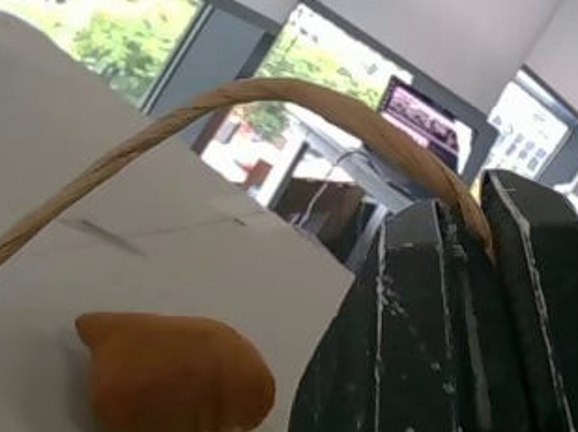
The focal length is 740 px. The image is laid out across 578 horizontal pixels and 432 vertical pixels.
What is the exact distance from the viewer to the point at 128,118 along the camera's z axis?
746 mm

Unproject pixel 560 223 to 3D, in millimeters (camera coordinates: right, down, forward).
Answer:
(27, 1, 72)

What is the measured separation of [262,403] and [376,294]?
0.974 feet

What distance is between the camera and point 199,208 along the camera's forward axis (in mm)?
652

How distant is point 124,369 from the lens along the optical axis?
340mm

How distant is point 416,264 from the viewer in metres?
0.07

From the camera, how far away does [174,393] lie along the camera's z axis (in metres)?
0.34

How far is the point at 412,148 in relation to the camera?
0.08m

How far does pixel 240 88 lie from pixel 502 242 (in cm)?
4.9

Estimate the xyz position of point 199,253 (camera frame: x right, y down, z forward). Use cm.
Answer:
(-6.5, 2.7, 57.2)

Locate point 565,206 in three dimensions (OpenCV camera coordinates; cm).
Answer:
(3.0, -0.1, 7.7)

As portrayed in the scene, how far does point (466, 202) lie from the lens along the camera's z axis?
0.271 feet

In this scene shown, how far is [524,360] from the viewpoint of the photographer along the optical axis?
0.06 meters

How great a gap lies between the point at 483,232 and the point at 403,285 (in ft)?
0.05

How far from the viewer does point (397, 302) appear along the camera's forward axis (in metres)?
0.07
